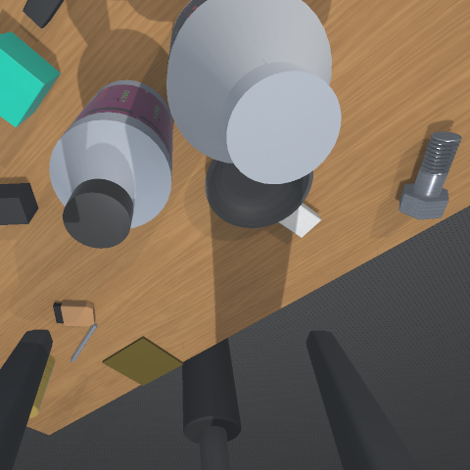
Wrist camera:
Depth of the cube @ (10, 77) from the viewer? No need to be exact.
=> around 205 mm
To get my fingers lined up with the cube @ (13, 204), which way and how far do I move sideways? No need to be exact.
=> 135 mm left
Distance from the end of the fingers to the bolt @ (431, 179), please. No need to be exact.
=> around 261 mm
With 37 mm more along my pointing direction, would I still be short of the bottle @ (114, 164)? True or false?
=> true
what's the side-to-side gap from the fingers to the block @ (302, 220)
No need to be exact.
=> 106 mm right
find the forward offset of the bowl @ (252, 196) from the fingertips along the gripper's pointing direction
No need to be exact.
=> around 184 mm
